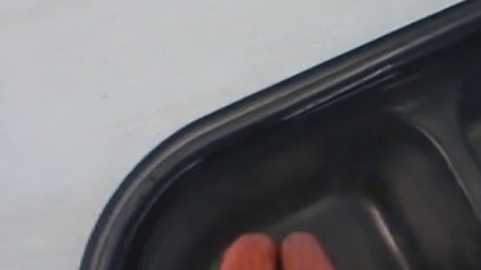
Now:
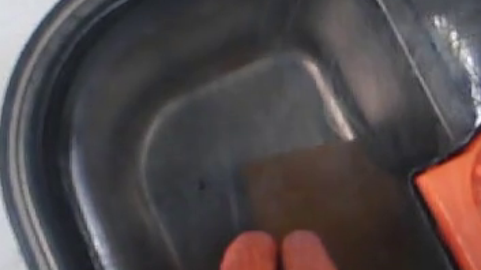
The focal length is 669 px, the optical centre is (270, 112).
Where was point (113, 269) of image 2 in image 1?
out of view
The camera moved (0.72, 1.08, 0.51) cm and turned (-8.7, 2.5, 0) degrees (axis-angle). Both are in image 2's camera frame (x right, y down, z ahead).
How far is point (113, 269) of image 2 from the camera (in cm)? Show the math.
Match in image 1: out of view, so can't triangulate
Estimated depth ~ 15.1 cm
